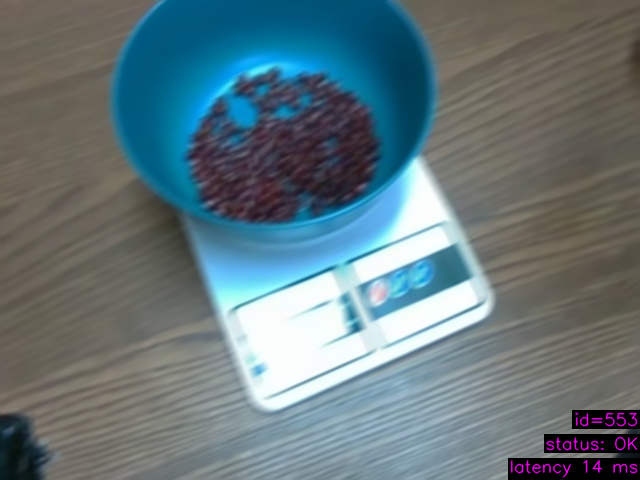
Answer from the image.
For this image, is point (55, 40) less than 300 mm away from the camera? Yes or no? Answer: No
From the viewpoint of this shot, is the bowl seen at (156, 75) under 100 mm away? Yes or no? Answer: No
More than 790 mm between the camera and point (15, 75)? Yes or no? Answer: No
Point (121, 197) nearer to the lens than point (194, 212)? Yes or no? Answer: No
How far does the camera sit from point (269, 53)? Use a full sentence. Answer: Measured from the camera, point (269, 53) is 387 mm away.
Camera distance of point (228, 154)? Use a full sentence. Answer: From where the picture was taken, point (228, 154) is about 366 mm away.
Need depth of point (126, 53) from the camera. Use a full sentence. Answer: The camera sees point (126, 53) at a depth of 320 mm.
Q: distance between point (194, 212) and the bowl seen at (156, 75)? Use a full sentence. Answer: distance from point (194, 212) to the bowl seen at (156, 75) is roughly 104 mm
